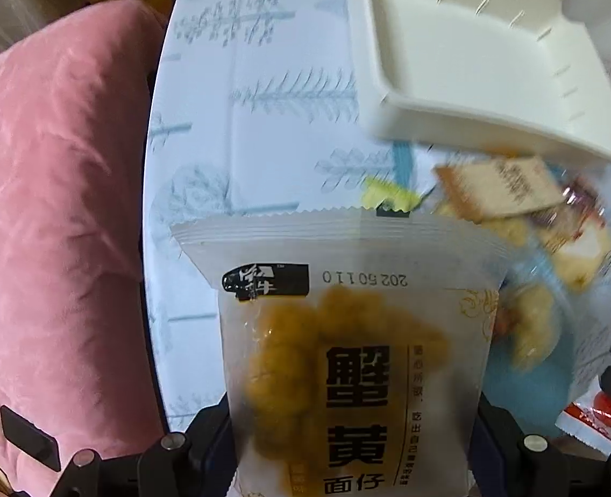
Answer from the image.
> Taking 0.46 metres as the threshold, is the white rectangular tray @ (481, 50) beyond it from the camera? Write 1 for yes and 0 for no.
0
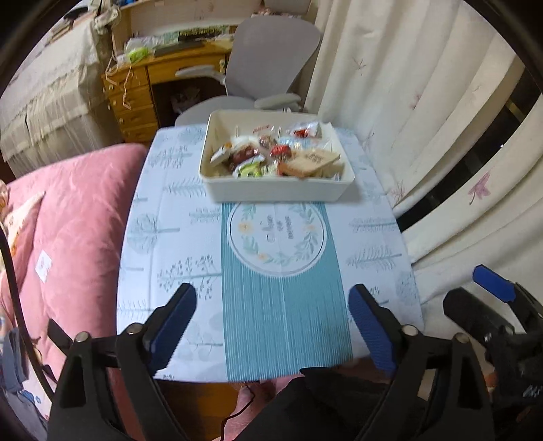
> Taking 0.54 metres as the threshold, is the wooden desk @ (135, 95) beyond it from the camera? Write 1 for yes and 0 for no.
1
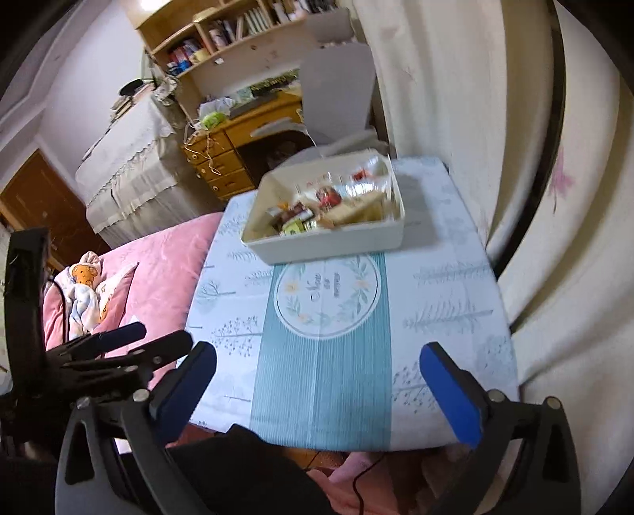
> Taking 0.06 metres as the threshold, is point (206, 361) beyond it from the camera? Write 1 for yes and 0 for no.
1
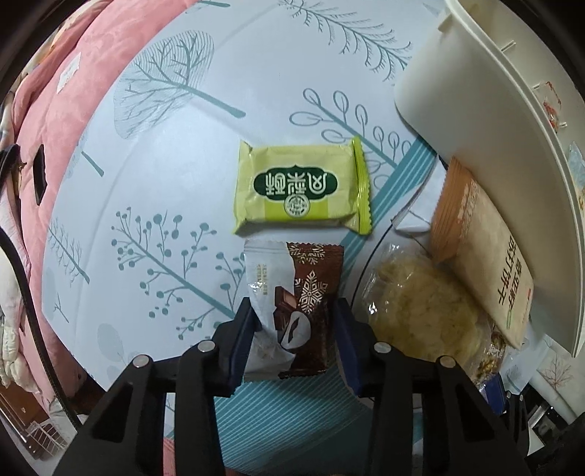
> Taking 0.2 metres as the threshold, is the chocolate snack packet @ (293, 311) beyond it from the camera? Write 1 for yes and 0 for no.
0
